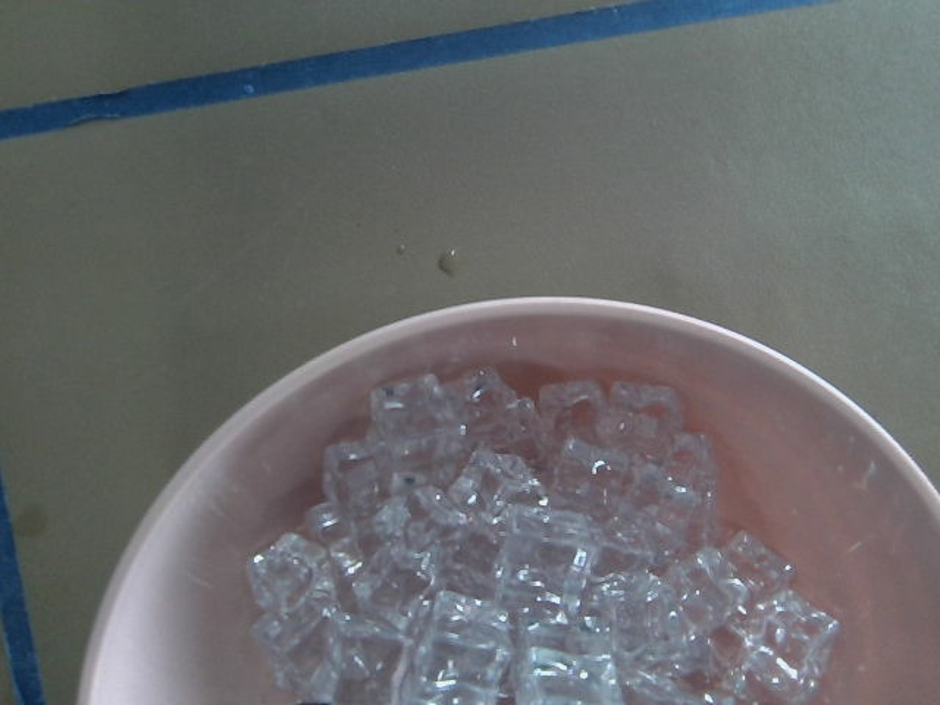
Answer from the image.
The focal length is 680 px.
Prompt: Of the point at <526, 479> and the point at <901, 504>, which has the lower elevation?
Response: point at <526, 479>

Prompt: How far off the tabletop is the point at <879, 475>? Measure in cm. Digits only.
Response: 8.1

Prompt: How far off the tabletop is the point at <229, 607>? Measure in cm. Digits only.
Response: 4.7

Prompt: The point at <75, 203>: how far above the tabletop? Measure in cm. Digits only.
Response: 0.0

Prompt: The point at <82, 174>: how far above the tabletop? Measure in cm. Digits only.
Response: 0.0

